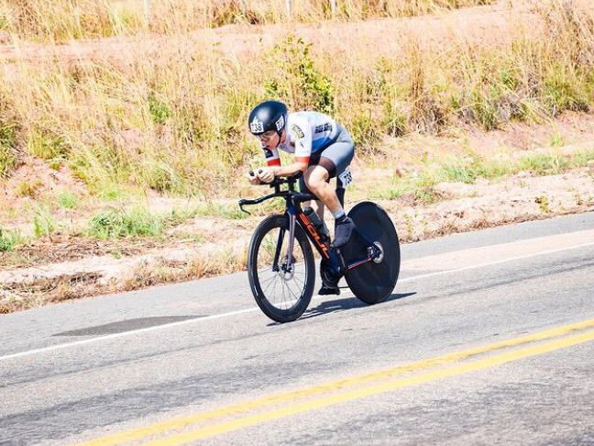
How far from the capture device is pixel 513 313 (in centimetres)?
1468

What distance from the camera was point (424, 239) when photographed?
989 inches

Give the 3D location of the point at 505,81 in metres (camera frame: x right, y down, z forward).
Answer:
(4.16, -2.83, 40.27)

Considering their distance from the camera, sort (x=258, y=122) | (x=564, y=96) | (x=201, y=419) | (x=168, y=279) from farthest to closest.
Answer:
(x=564, y=96)
(x=168, y=279)
(x=258, y=122)
(x=201, y=419)

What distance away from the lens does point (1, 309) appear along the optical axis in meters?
19.9

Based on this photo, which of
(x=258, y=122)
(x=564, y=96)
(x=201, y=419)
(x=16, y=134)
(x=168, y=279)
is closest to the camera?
(x=201, y=419)

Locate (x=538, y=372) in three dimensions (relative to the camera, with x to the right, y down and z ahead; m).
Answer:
(1.34, 0.83, 11.21)

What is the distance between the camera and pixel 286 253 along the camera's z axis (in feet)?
51.8

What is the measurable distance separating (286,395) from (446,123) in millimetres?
27258

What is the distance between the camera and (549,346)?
12.4 m

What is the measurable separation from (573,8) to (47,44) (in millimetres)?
12129

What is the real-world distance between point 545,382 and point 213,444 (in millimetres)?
2158

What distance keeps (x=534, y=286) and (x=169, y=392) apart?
5.75 metres

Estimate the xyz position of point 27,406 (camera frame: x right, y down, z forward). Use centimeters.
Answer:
(-157, 106, 1174)

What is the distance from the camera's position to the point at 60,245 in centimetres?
2390

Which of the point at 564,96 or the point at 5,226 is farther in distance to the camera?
the point at 564,96

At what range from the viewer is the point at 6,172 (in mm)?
31377

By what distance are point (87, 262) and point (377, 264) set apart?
6.41 m

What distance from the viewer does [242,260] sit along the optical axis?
22.8m

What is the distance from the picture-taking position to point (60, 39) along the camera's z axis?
40.1 meters

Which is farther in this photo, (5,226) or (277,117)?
(5,226)

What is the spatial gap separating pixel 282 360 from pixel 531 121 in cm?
2660

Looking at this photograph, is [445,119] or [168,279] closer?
[168,279]
